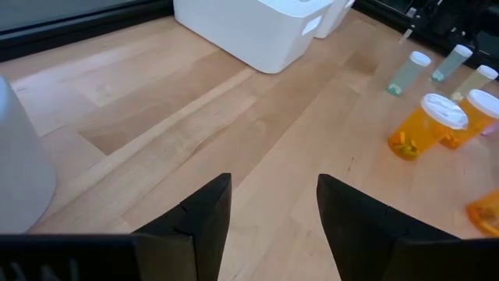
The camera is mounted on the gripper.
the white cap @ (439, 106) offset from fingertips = Right by 0.177 m, up by 0.004 m, forward by 0.152 m
